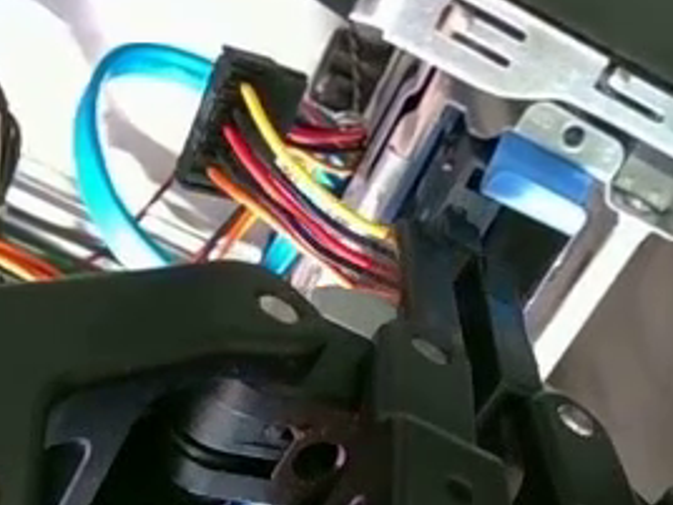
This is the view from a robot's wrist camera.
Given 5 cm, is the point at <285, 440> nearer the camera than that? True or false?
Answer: False.
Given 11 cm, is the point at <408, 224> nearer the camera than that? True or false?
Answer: False.
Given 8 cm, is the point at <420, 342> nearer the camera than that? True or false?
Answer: False.
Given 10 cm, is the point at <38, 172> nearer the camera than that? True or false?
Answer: False.
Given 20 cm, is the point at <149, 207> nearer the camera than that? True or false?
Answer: False.
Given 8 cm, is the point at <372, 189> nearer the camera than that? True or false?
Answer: False.
